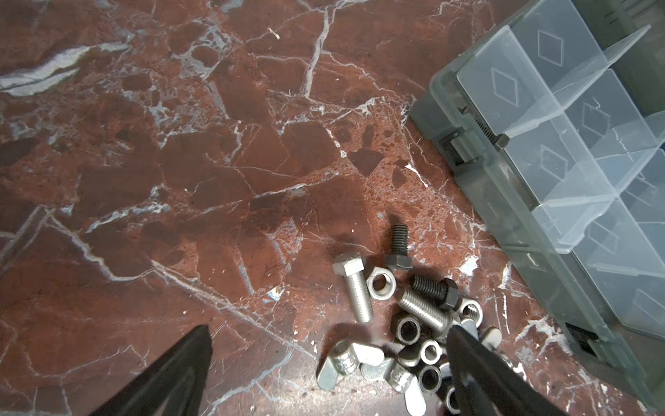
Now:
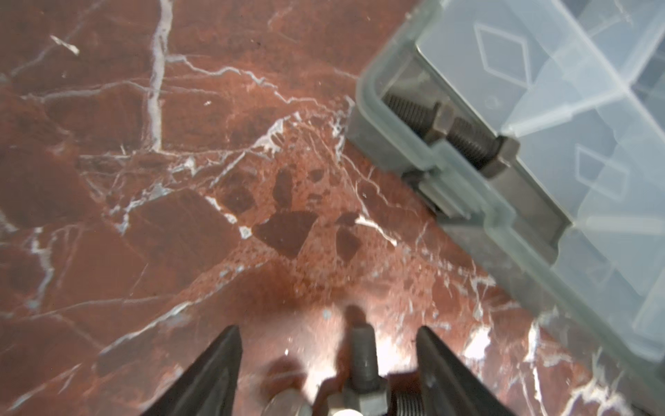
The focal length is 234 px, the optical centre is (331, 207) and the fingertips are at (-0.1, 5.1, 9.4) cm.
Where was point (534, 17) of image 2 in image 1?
[521, 70]
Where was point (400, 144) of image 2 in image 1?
[447, 112]
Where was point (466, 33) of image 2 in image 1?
[485, 71]
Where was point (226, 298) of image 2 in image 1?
[325, 188]
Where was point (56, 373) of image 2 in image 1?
[229, 201]
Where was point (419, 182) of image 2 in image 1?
[451, 139]
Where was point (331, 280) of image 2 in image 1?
[385, 196]
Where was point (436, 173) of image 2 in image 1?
[462, 132]
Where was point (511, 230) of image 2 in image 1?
[497, 167]
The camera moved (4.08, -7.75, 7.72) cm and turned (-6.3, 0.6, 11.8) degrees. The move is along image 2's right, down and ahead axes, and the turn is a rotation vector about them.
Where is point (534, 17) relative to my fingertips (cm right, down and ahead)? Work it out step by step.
Same point in image 1: (521, 70)
Lens distortion: small, but non-square pixels can throw off triangulation
Depth ≈ 8.5 cm
Right of the camera ≈ 7.5 cm
Down from the camera ≈ -6.5 cm
From the fingertips = (right, down, depth) − fingertips = (7.5, -6.5, 8.5) − (-0.1, 5.1, 9.4) = (7.6, -11.6, -0.9) cm
If I closed now, would that point be between the fingertips? no
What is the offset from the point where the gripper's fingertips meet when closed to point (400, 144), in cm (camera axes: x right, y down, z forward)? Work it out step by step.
Same point in image 1: (447, 112)
Lens distortion: small, but non-square pixels can throw off triangulation
Depth ≈ 8.4 cm
Right of the camera ≈ 2.5 cm
Down from the camera ≈ -2.1 cm
From the fingertips = (right, down, depth) − fingertips = (2.5, -2.1, 8.4) − (-0.1, 5.1, 9.4) = (2.6, -7.2, -1.0) cm
If I closed now, would that point be between the fingertips? no
